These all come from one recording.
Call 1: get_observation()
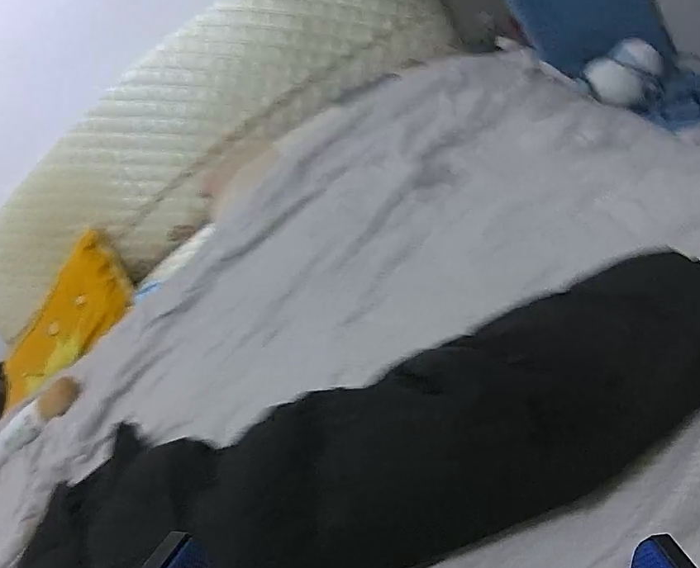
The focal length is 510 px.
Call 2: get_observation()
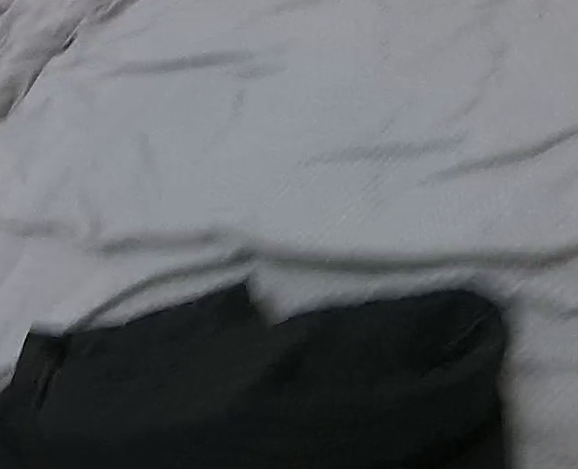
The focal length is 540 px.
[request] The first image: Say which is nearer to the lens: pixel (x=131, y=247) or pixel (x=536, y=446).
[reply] Pixel (x=536, y=446)
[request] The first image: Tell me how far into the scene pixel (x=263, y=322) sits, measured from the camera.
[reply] ~709 millimeters
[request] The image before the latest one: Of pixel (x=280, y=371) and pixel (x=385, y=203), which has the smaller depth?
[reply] Pixel (x=280, y=371)
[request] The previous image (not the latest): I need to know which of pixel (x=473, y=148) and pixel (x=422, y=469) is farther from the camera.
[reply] Pixel (x=473, y=148)
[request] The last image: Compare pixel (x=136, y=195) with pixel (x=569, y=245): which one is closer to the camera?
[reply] Pixel (x=569, y=245)
